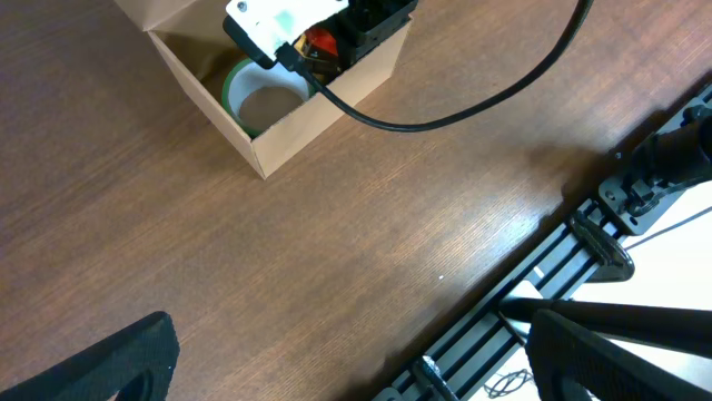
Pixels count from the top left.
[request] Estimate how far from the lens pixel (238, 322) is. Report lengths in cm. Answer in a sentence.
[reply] The depth of pixel (238, 322) is 34.8 cm.
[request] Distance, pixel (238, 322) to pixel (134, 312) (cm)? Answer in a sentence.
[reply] The 3D distance between pixel (238, 322) and pixel (134, 312) comes to 9.8 cm.
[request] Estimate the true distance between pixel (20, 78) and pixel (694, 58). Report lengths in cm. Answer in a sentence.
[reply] The direct distance between pixel (20, 78) and pixel (694, 58) works out to 82.5 cm.
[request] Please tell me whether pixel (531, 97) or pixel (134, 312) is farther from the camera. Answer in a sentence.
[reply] Of pixel (531, 97) and pixel (134, 312), the camera is farther from pixel (531, 97).
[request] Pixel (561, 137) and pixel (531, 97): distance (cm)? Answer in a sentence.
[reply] The real-world distance between pixel (561, 137) and pixel (531, 97) is approximately 6.1 cm.
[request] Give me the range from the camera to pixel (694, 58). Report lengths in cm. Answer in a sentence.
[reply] Judging by eye, pixel (694, 58) is 48.9 cm from the camera.
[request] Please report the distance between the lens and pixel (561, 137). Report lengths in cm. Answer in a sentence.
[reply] The camera sees pixel (561, 137) at a depth of 43.6 cm.
